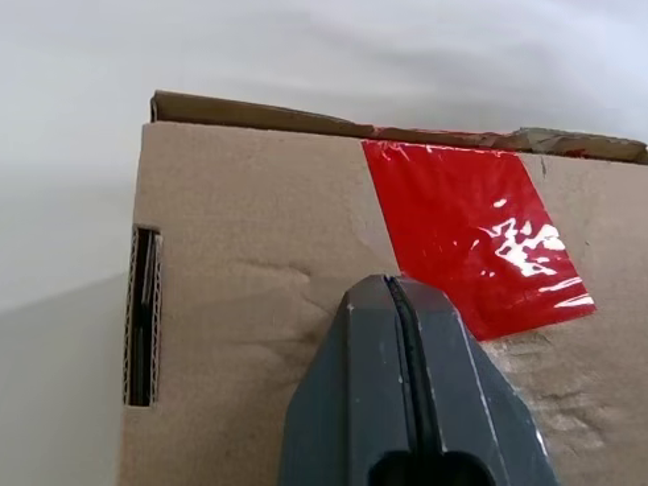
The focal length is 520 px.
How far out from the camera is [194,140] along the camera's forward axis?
11.4cm

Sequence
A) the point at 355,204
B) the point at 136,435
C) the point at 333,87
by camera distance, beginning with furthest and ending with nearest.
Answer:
the point at 333,87, the point at 355,204, the point at 136,435

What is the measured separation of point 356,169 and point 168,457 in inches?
2.77

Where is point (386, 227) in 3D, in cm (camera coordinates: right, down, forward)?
(1.3, -0.3, 11.3)

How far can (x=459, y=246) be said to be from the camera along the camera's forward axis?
0.379 feet

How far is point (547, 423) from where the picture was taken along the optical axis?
0.098 metres

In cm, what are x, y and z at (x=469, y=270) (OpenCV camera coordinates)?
(3.2, 0.6, 11.3)

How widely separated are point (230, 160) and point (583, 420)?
9.0cm

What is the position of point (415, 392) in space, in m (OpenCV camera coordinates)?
(0.012, 0.019, 0.066)

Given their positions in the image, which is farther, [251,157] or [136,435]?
[251,157]

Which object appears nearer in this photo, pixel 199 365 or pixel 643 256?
pixel 199 365

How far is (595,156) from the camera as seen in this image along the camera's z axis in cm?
15.2

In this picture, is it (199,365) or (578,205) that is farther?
(578,205)

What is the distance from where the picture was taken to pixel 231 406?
86mm

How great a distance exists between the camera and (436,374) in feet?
0.215

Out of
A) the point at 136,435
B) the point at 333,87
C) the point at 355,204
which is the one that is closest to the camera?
the point at 136,435

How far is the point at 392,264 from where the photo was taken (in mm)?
109

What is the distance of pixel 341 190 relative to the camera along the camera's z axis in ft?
0.378

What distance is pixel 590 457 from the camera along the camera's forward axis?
0.314ft

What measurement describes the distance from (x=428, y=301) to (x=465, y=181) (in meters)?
0.049

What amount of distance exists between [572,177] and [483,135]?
2.6cm

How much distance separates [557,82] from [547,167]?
0.437ft

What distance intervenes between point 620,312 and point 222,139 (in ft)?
0.320
